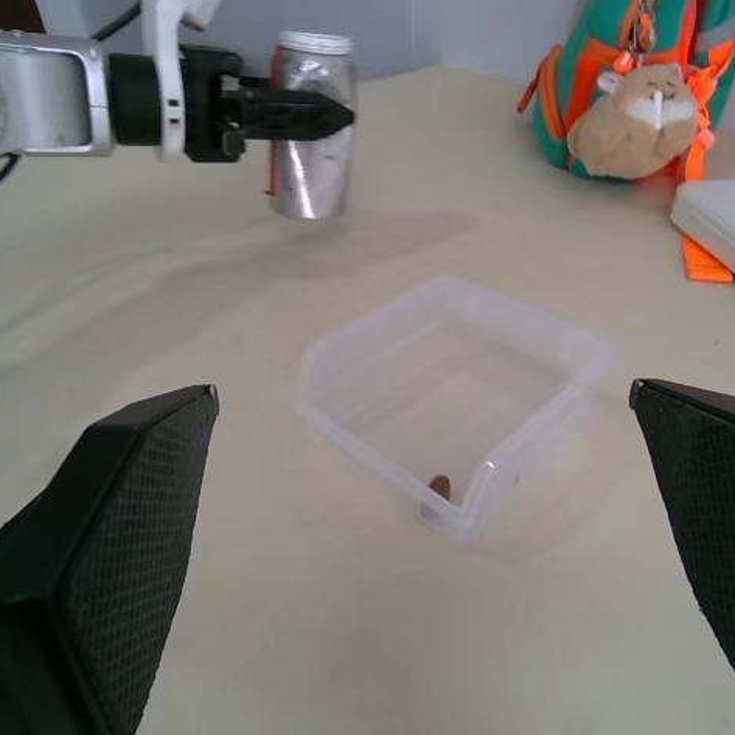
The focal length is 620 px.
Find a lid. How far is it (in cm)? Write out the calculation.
Location: (300, 42)
Edges: (280, 39), (351, 47)
Size in the image = √((351 − 280)² + (47 − 39)²) = 71 px
Actual size ≈ 4.1 cm
Depth = focal length × actual size ÷ size in the image = 620 × 4.1 ÷ 71 = 35.8 cm
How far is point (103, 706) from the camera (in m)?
0.062
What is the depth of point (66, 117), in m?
0.302
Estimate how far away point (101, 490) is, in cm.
6.5
